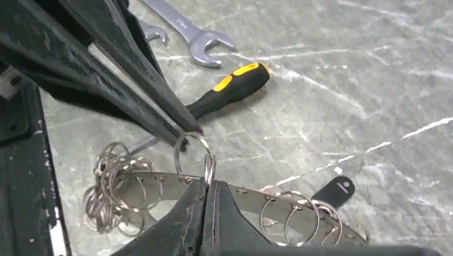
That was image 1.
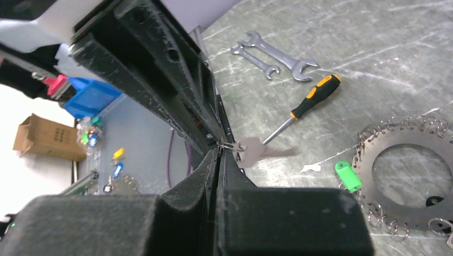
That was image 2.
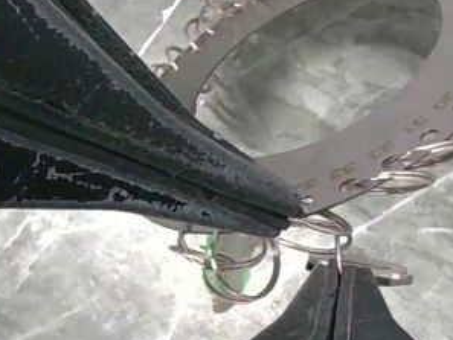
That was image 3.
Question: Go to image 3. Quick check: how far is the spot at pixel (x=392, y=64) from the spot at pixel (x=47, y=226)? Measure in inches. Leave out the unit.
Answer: 6

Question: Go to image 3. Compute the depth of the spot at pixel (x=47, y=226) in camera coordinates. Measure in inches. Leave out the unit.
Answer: 12

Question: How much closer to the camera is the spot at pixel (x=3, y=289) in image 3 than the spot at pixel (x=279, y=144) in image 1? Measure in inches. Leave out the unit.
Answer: 4

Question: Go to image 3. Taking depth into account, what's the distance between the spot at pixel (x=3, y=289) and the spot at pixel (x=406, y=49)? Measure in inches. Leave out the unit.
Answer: 8

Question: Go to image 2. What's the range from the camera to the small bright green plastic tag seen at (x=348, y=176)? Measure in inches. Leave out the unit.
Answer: 14

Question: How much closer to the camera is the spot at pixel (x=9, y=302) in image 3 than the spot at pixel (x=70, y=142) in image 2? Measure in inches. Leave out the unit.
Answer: 84

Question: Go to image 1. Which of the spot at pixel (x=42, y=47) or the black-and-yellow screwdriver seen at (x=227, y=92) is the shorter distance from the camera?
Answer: spot at pixel (x=42, y=47)

